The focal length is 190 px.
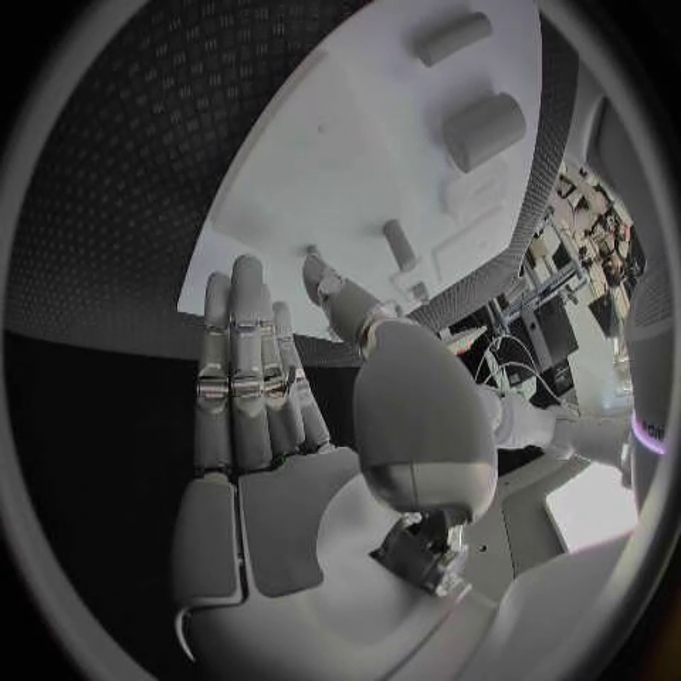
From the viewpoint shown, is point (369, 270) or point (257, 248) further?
point (369, 270)

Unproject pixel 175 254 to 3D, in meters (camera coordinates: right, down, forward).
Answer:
(-0.135, -0.058, 0.119)

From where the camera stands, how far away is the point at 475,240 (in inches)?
8.92

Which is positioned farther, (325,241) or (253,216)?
(325,241)

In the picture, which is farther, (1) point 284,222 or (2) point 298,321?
(2) point 298,321

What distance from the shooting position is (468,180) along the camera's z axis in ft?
0.460

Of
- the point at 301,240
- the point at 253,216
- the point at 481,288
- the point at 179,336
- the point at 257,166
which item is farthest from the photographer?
the point at 481,288

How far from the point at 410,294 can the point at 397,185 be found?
0.206m

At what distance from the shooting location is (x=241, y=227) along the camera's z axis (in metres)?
0.125

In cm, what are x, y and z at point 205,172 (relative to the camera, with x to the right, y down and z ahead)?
(-8.3, -8.6, 8.5)

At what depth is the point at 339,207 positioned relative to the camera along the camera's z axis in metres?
0.143

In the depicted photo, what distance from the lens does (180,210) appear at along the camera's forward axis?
9.5cm

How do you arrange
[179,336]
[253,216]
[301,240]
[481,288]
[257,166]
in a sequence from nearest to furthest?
[257,166] → [253,216] → [301,240] → [179,336] → [481,288]

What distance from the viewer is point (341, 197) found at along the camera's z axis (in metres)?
0.135

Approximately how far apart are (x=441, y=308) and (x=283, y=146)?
0.515 m

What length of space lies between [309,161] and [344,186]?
0.110 feet

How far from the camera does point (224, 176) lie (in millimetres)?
94

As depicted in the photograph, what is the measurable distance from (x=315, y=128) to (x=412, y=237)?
0.150 metres

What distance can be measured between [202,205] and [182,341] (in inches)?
7.21

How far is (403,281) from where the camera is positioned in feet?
0.898

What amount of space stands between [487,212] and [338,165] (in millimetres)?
212

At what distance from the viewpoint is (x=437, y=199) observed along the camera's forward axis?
15.8 cm

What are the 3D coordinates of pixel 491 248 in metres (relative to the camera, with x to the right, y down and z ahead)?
(0.288, -0.136, 0.268)
